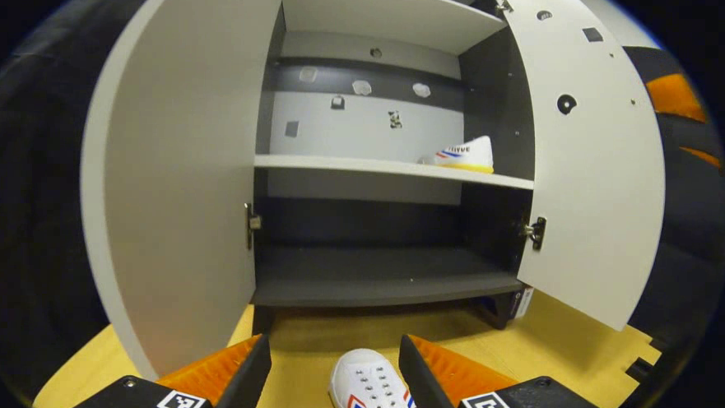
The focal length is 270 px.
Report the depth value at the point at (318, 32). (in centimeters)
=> 54.9 cm
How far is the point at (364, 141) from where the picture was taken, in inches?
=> 24.5 in
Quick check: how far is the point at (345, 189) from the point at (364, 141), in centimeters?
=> 15.0 cm
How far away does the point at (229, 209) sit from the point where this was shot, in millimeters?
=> 224 mm
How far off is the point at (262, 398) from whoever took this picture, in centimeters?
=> 21.9 cm
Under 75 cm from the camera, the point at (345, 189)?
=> yes
